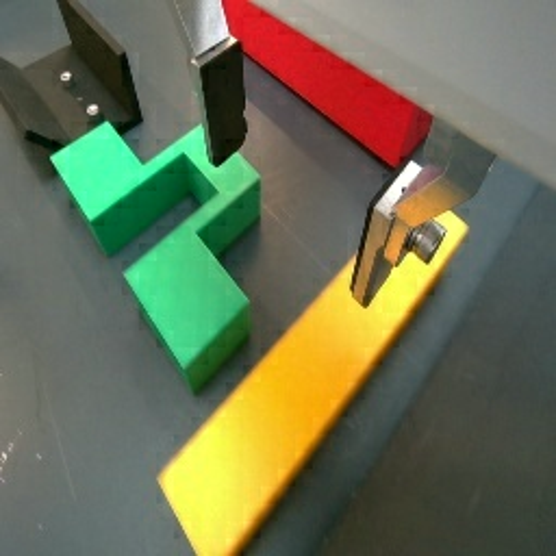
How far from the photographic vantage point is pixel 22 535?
0.547 feet

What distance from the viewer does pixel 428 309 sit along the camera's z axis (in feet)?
0.737

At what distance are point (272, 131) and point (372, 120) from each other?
0.277 feet

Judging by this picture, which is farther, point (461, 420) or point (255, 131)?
point (255, 131)

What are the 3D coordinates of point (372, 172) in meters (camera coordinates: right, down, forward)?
(0.083, -0.065, 0.278)

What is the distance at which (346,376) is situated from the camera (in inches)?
6.52

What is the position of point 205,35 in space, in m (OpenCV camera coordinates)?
(-0.024, -0.067, 0.123)

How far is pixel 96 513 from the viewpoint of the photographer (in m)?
0.171

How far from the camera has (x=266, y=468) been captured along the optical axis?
0.147 metres

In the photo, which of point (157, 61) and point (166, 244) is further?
point (157, 61)

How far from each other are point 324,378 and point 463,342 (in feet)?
0.301

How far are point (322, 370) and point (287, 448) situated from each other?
33 millimetres

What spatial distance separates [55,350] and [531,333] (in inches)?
10.61

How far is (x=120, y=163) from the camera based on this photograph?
234mm

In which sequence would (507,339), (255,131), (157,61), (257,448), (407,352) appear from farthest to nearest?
(157,61) → (255,131) → (407,352) → (507,339) → (257,448)

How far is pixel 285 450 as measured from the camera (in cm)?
15.1

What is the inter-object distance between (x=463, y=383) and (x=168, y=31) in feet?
1.225

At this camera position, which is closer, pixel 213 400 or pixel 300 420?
pixel 300 420

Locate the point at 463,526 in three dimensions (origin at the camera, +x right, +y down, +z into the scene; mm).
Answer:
(74, 72, 130)

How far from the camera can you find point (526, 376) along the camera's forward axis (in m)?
0.157

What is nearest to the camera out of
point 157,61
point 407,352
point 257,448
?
point 257,448

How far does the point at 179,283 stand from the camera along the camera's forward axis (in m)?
0.194
